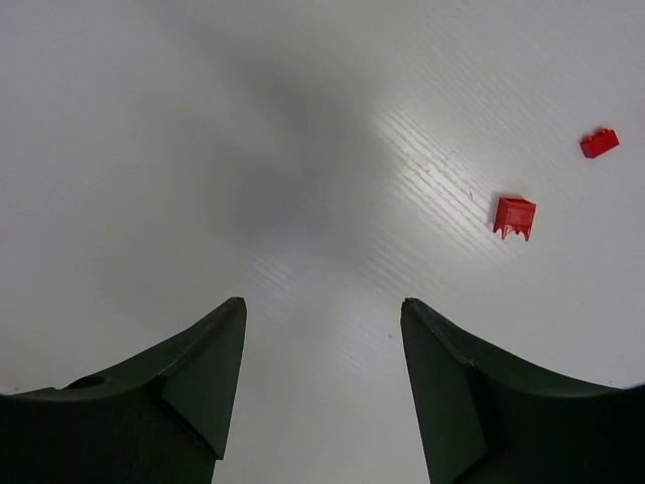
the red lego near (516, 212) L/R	Right
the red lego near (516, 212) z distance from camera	230 millimeters
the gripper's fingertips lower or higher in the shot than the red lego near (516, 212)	Lower
